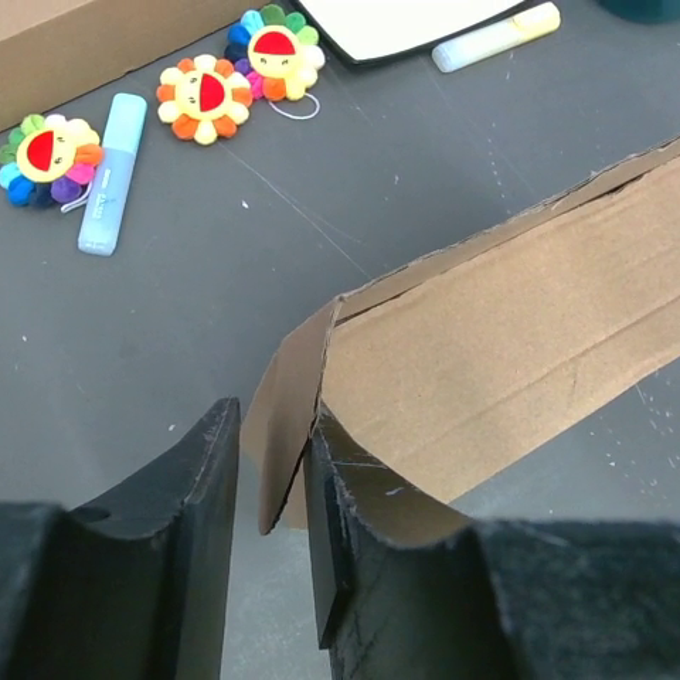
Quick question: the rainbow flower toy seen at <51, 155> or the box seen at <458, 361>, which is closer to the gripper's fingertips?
The box.
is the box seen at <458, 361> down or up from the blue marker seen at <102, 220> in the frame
Down.
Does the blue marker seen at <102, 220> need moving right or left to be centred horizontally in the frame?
Right.
